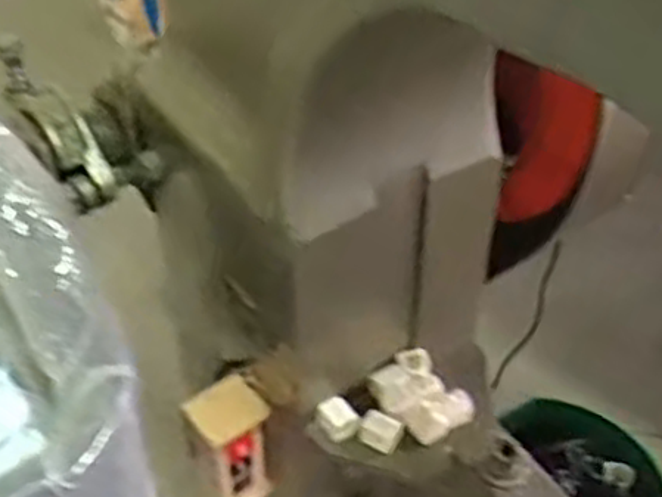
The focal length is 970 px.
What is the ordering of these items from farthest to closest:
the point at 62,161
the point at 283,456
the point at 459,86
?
the point at 283,456
the point at 62,161
the point at 459,86

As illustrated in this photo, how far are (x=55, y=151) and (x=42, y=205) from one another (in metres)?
0.10

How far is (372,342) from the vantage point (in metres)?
0.70

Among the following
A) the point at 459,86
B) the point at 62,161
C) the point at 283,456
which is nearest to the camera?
the point at 459,86

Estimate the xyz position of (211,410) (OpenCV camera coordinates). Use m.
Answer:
(-0.086, 0.119, 0.710)

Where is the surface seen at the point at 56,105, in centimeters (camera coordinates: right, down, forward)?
(-18.3, -9.5, 67.4)

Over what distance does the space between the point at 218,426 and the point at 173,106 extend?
9.10 inches

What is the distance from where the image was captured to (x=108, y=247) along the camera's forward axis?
159.8 cm

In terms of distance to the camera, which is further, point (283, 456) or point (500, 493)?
point (283, 456)

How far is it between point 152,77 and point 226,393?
0.23 meters

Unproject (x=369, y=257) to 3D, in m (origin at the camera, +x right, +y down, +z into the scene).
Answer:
(0.027, 0.006, 0.669)

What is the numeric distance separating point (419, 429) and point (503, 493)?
92mm

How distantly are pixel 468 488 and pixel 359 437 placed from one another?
8.3cm

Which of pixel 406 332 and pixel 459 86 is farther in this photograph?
pixel 406 332

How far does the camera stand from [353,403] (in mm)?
693

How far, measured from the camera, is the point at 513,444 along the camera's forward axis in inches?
24.11

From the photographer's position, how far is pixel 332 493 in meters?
0.74

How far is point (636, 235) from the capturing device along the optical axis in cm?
185.0

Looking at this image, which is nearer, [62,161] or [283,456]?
[62,161]

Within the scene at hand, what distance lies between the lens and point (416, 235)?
65.2cm

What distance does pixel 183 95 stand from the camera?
24.73 inches

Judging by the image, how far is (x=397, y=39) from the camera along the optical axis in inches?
20.97

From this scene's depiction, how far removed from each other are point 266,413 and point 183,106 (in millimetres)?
229
